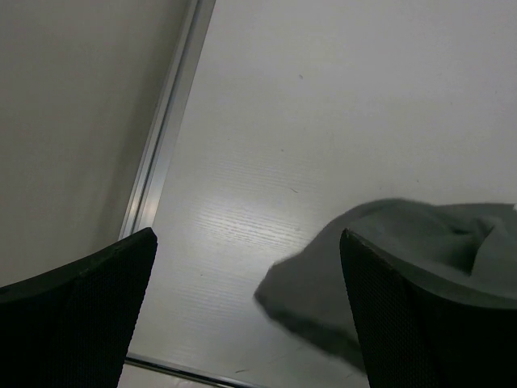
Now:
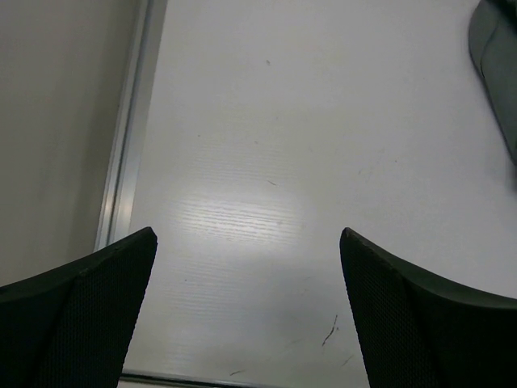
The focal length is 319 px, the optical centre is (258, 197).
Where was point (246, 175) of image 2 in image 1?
[270, 180]
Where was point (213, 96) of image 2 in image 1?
[245, 104]
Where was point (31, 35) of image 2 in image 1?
[85, 37]
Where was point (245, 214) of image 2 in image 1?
[265, 218]
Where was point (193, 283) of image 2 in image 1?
[209, 279]
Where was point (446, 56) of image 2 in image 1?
[475, 84]
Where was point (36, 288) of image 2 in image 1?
on the gripper
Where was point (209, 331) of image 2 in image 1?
[219, 327]
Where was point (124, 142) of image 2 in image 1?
[158, 140]
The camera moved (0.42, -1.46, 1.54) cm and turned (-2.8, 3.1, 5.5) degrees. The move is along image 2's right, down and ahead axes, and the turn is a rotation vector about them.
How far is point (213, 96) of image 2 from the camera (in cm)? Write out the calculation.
Same point in image 1: (245, 104)
Lens distortion: small
With the camera's turn undone = (245, 104) rotated by (2.8, -3.1, -5.5) degrees = (218, 89)
Shift in y = 89 - 96 = -7 px, too small to triangulate
Depth by eye ~ 42.8 cm
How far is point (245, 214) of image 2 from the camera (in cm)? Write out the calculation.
Same point in image 1: (265, 218)
Lens distortion: small
With the camera's turn undone = (265, 218) rotated by (2.8, -3.1, -5.5) degrees = (249, 202)
Shift in y = 202 - 214 = -12 px
Pixels from centre = 202 - 197 = 5 px
Depth = (focal length * move down - pixels from centre * move ahead) / shift = (319 * (-1.46) - 5 * 1.54) / (-12) = (-465.74 - 7.7) / (-12) = -473.44 / (-12) = 39.5 cm
